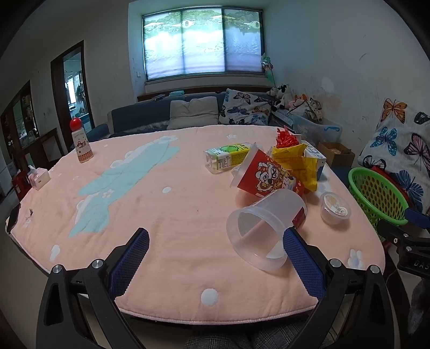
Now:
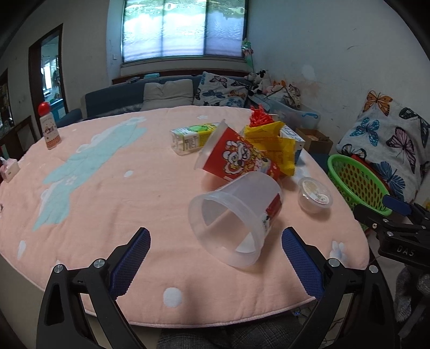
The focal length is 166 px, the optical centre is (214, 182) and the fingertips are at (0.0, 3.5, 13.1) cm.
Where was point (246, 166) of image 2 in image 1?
[275, 184]
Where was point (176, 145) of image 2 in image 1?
[209, 164]
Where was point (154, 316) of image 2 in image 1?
[192, 314]
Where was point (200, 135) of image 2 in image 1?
[232, 155]
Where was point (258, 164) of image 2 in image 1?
[285, 182]
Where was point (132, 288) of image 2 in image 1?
[174, 290]
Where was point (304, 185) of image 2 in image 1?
[325, 199]
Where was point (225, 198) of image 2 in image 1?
[260, 211]
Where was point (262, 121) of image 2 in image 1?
[287, 142]
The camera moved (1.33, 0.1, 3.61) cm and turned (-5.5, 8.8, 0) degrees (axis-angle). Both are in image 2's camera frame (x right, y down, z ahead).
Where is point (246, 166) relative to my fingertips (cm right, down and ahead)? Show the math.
Match in image 1: (275, 184)
Lens distortion: small
Corrected for the turn = (275, 184) rotated by (5.5, -8.8, 0) degrees = (248, 168)
Parallax in x = 248 − 246 = 2 px, too small to triangulate
Estimated depth ≈ 22.5 cm
Right of the camera = (x − centre x) × depth / focal length = (246 − 214) × 22.5 / 166 = 4.3 cm
Down from the camera = (y − centre y) × depth / focal length = (166 − 182) × 22.5 / 166 = -2.2 cm
Offset = (right, down, depth) − fingertips = (4.3, -2.2, 22.5) − (0.0, 3.5, 13.1) = (4.3, -5.7, 9.4) cm
Between the fingers? no
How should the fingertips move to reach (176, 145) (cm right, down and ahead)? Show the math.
Match in image 1: (209, 164)
Lens distortion: small
Corrected for the turn = (209, 164) rotated by (5.5, -8.8, 0) degrees = (183, 147)
Parallax in x = 183 − 176 = 7 px, too small to triangulate
Estimated depth ≈ 35.2 cm
Right of the camera ≈ -8.5 cm
Down from the camera ≈ -8.3 cm
Offset = (right, down, depth) − fingertips = (-8.5, -8.3, 35.2) − (0.0, 3.5, 13.1) = (-8.5, -11.8, 22.1) cm
Between the fingers? no
